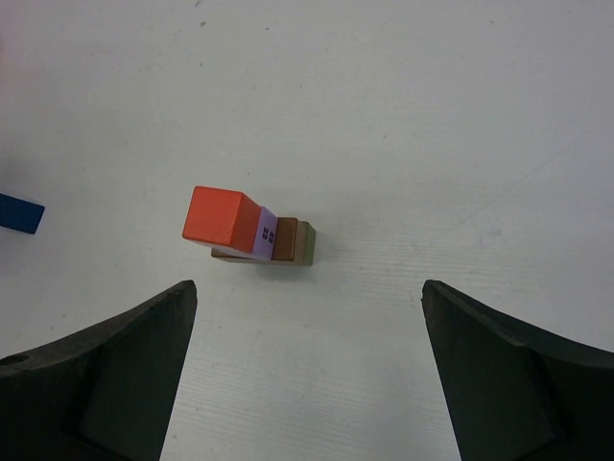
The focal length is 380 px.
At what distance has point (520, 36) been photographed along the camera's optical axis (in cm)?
29.8

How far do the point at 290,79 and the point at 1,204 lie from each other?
0.974 ft

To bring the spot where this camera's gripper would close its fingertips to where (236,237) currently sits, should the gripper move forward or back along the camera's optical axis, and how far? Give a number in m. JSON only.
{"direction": "forward", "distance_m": 0.045}

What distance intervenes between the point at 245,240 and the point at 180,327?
78 mm

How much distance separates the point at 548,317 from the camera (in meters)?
0.26

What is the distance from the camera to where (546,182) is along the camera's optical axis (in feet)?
0.91

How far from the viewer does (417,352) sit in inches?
10.70

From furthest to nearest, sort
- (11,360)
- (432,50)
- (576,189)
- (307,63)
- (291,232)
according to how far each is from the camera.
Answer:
(307,63) > (432,50) > (576,189) > (291,232) > (11,360)

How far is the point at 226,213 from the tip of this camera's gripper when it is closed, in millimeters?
68

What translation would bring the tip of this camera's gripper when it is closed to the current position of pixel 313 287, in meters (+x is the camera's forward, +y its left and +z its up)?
(0.148, 0.000, -0.022)

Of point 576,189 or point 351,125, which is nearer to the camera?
point 576,189

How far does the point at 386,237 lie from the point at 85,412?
24.3 cm

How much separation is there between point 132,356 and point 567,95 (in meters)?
0.33

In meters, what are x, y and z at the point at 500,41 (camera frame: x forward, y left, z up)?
(0.303, -0.151, 0.158)

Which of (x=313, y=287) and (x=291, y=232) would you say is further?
(x=313, y=287)

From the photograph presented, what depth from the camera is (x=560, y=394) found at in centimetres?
6.7

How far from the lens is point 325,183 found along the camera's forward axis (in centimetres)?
31.4

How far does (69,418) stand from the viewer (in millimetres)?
72

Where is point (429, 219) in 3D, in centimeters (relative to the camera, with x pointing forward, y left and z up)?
(29.0, -8.8, 1.3)

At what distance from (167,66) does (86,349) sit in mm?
351

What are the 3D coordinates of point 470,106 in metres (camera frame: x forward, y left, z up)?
(0.301, -0.125, 0.105)

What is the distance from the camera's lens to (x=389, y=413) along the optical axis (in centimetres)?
26.7

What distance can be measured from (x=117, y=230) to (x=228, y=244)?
0.20m

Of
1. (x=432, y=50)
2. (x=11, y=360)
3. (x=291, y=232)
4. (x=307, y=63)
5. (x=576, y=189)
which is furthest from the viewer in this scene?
(x=307, y=63)

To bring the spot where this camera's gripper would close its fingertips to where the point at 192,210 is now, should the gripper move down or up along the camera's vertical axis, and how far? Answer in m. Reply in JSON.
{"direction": "up", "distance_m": 0.031}

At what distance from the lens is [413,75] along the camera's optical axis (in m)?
0.32
